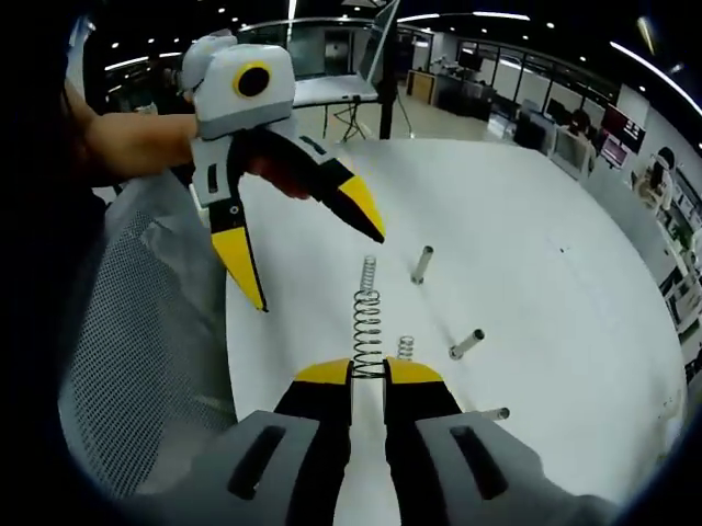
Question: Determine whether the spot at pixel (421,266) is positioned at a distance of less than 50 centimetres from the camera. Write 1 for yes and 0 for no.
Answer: 1

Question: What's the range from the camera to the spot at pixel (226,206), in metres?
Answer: 0.125 metres.

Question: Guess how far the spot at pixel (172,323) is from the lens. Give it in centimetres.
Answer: 19.3 centimetres.

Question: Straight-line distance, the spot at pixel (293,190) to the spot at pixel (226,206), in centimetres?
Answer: 7.2 centimetres.

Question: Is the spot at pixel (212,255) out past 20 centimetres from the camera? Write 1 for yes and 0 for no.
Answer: 1

